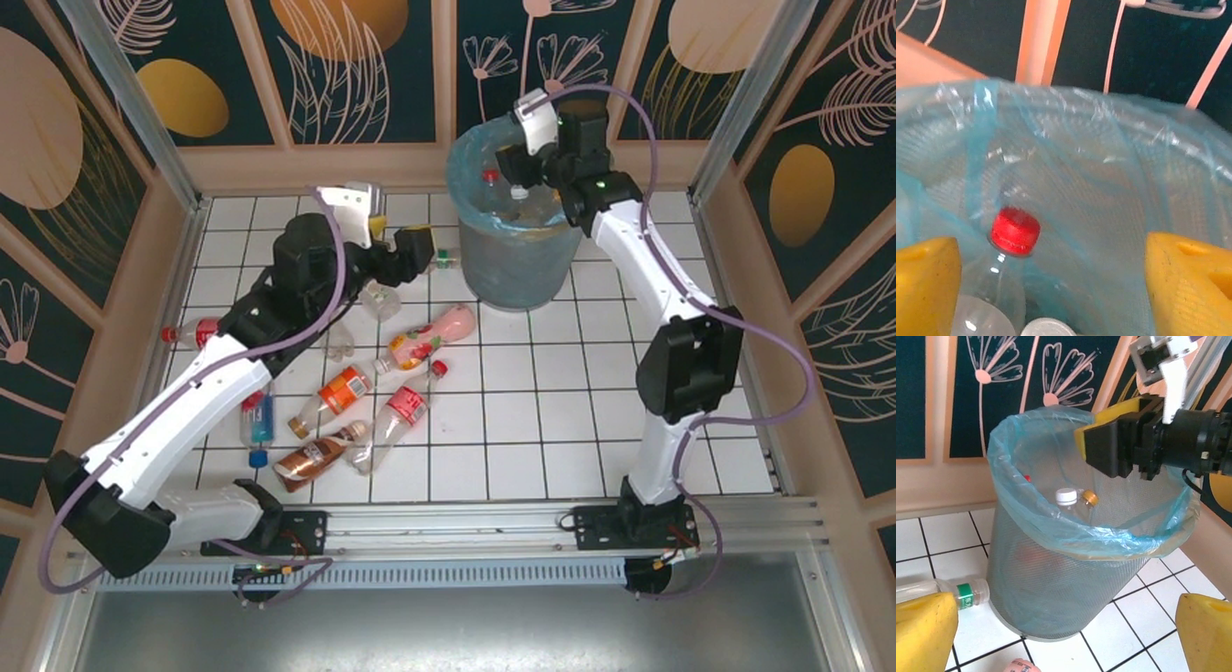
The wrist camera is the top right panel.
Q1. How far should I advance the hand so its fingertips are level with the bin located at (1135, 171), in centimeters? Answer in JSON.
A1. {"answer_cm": 8.7}

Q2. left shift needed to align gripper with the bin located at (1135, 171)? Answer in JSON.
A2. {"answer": false}

